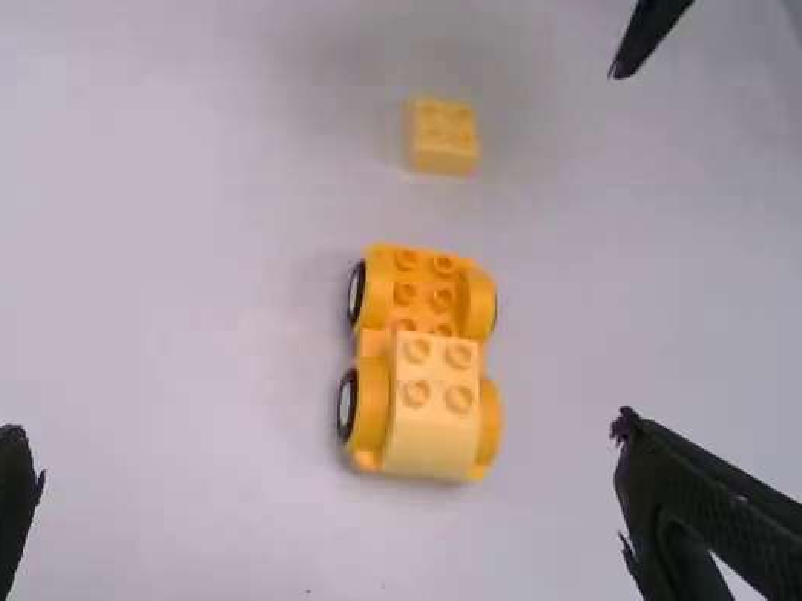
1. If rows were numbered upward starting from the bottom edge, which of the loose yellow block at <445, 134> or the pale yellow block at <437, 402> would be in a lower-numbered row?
The pale yellow block.
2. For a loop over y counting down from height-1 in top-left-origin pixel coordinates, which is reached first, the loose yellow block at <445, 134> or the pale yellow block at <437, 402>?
The pale yellow block.
